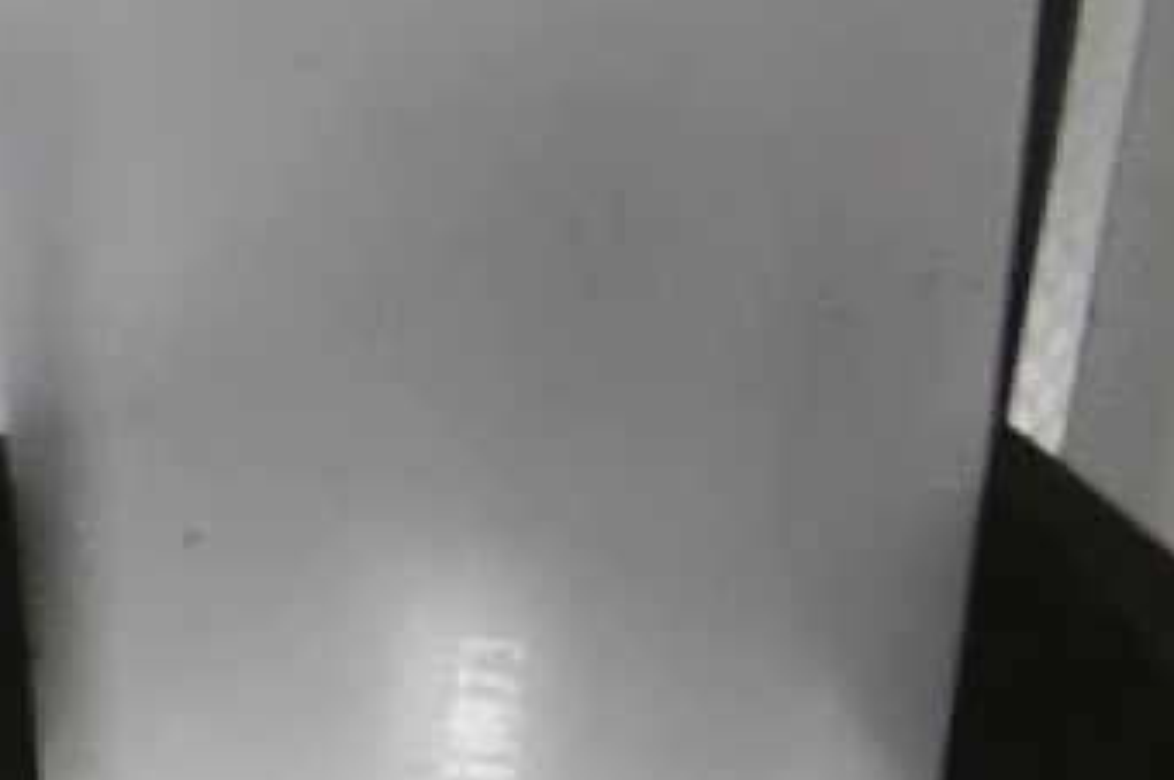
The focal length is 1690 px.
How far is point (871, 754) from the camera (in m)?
0.109
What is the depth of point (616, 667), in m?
0.106
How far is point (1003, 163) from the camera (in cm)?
9.9
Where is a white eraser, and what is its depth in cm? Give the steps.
Location: (488, 346)
Edge pixels: (12, 395), (992, 395)
Size in pixels = 992 - 12 = 980 px
True size ≈ 6.0 cm
Distance = focal length · true size / size in pixels = 1690 · 6.0 / 980 = 10.3 cm
